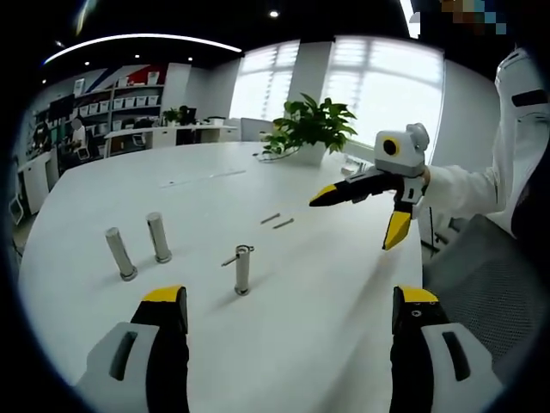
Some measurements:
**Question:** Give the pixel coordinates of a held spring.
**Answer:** Not in this picture

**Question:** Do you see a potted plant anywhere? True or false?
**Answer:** True

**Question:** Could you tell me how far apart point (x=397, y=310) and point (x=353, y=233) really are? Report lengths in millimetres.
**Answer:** About 289 millimeters

